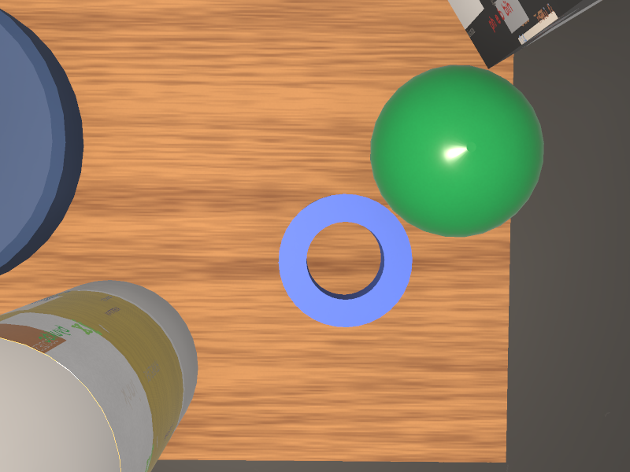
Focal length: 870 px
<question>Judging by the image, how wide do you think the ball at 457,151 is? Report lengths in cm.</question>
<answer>6.4 cm</answer>
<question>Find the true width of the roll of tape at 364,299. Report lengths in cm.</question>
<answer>5.4 cm</answer>
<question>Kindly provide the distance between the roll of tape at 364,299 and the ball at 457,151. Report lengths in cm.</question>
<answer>8.1 cm</answer>
